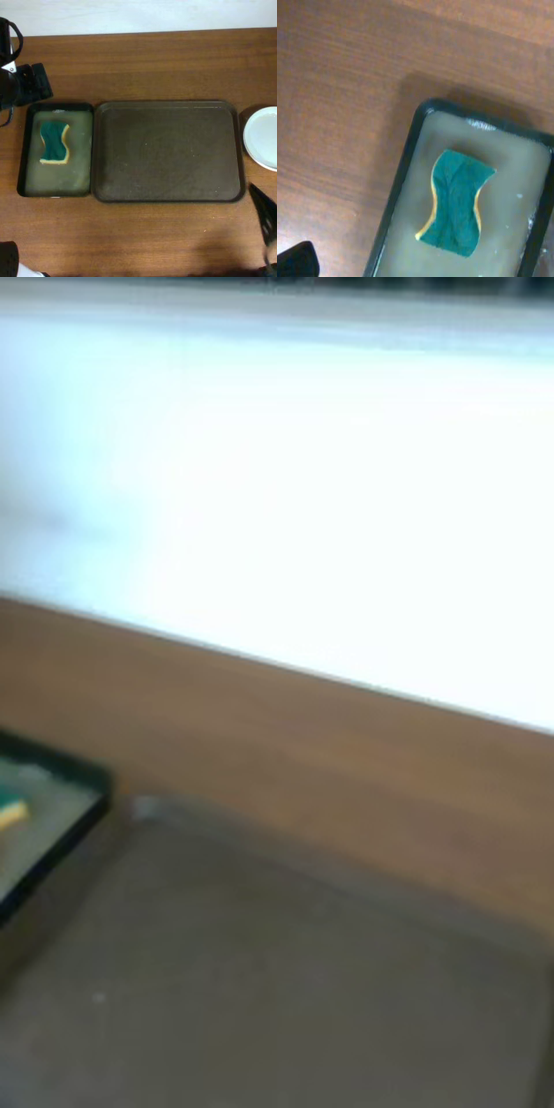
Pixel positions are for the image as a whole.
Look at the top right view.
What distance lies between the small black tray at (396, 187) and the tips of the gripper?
272 mm.
